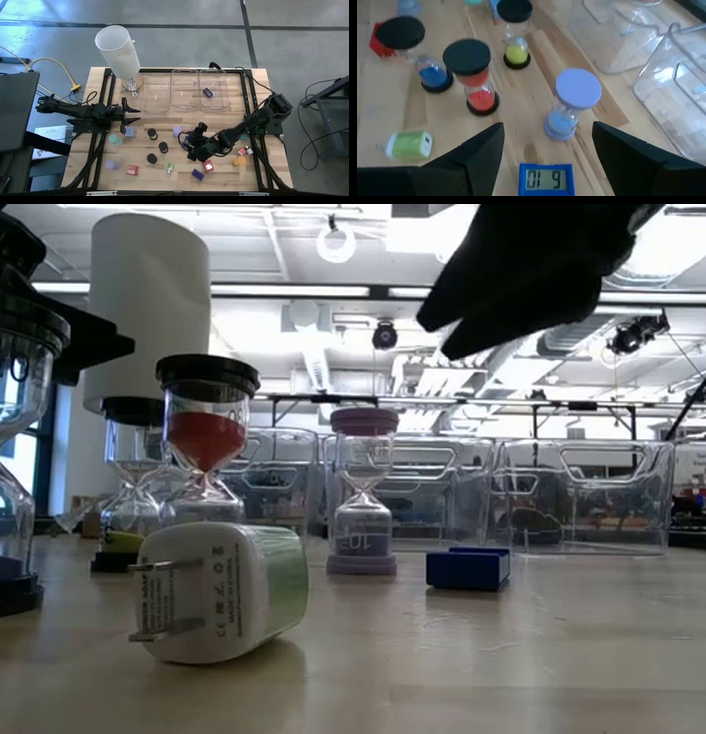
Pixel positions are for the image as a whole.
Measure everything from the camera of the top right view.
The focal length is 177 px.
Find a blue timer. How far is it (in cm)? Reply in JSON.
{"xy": [546, 178], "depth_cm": 20.2}
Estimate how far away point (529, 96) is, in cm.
27.1
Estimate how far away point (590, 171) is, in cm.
22.0
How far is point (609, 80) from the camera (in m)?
0.298
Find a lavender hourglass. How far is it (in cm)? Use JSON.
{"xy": [571, 103], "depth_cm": 15.8}
